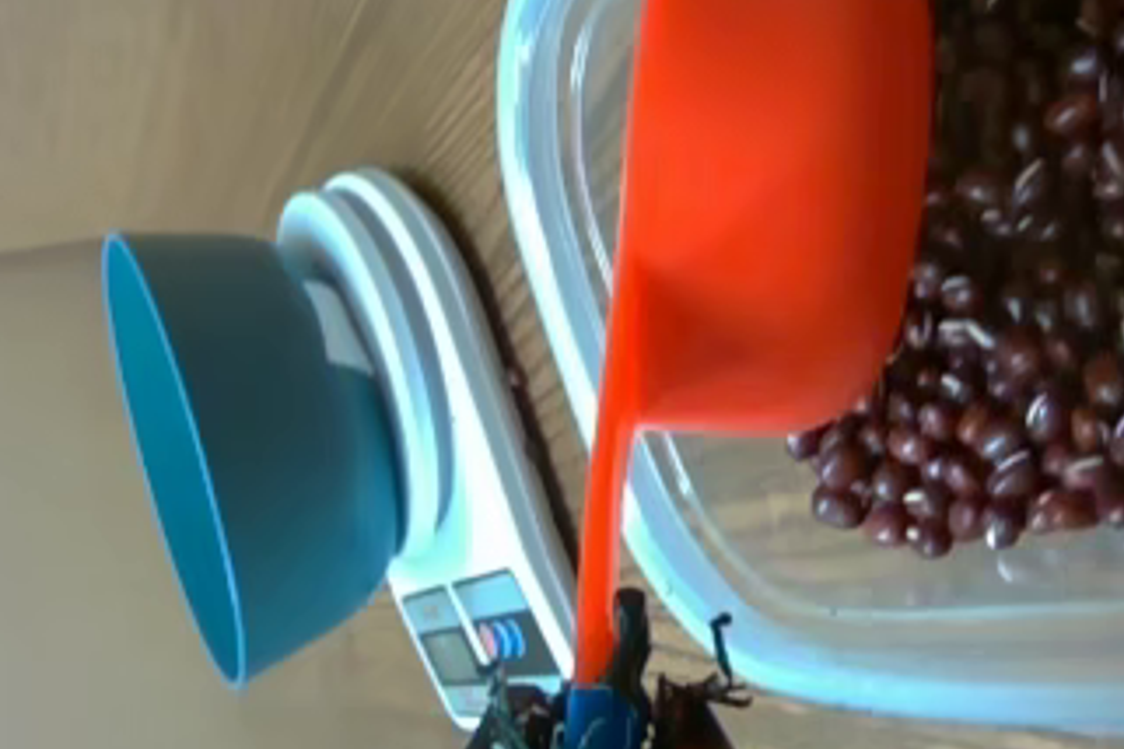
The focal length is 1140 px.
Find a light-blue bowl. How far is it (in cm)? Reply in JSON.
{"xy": [253, 411], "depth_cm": 34.6}
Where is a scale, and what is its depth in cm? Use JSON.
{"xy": [481, 579], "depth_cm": 39.8}
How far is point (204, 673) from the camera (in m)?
1.107
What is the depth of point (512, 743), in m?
0.078
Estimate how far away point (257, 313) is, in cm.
36.3
